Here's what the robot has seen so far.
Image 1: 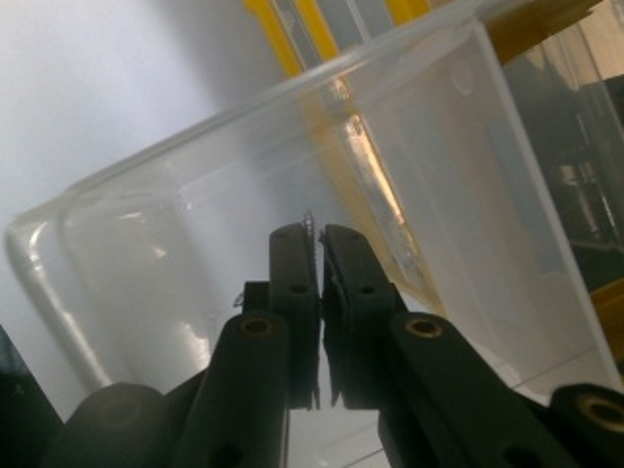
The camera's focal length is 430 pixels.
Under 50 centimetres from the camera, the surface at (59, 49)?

yep

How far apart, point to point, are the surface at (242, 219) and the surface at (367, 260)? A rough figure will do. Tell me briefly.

The distance is about 27 centimetres.

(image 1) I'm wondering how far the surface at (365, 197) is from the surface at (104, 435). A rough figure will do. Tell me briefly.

It comes to 30 centimetres.

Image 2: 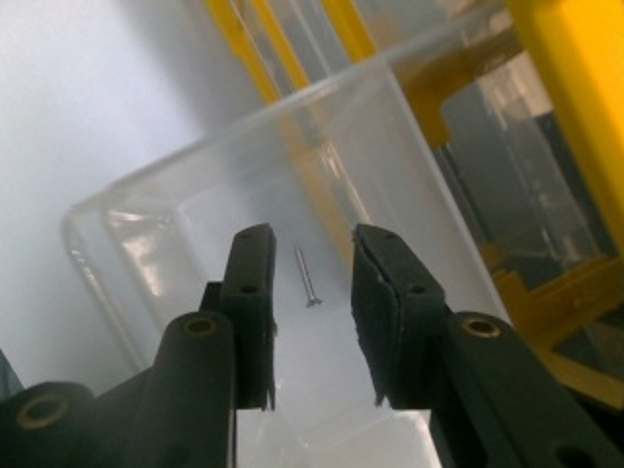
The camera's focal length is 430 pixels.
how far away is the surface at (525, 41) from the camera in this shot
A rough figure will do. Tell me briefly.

I'd estimate 9 centimetres.

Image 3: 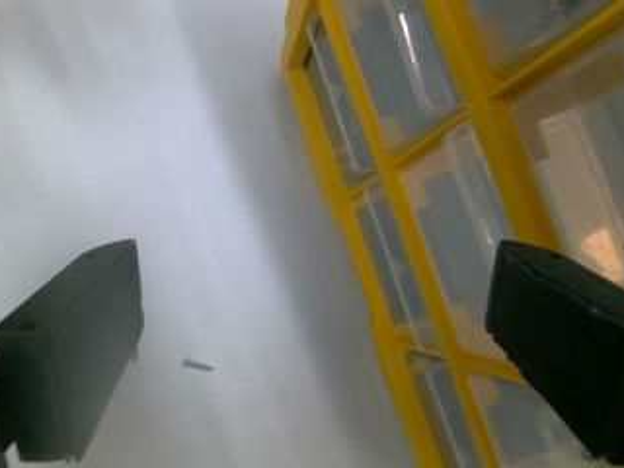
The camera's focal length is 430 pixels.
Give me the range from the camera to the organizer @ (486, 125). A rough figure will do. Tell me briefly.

Around 17 centimetres.

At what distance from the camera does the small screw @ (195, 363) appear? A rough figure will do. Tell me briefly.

Looks like 33 centimetres.

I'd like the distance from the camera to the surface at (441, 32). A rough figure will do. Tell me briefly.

Maybe 18 centimetres.

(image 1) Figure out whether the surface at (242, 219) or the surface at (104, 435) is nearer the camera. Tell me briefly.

The surface at (104, 435) is the nearer one.

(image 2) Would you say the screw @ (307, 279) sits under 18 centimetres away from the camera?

nope

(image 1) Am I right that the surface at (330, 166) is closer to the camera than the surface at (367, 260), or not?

nope

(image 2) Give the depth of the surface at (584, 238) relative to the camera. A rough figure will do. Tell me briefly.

I'd say 20 centimetres.

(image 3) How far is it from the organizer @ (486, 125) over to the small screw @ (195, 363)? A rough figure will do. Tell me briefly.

Just about 27 centimetres.

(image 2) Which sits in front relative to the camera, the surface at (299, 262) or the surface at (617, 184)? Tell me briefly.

The surface at (617, 184), it seems.

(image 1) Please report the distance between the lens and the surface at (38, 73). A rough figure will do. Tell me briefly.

Depth: 31 centimetres.

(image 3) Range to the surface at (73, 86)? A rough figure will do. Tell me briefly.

Estimated at 34 centimetres.

